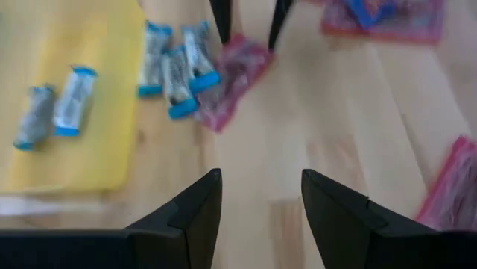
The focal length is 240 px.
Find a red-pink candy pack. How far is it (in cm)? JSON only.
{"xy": [244, 60], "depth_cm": 26.5}
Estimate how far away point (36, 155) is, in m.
0.29
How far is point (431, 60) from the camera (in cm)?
22.3
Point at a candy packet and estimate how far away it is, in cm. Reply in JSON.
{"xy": [158, 33], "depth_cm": 28.8}
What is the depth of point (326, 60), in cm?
24.7
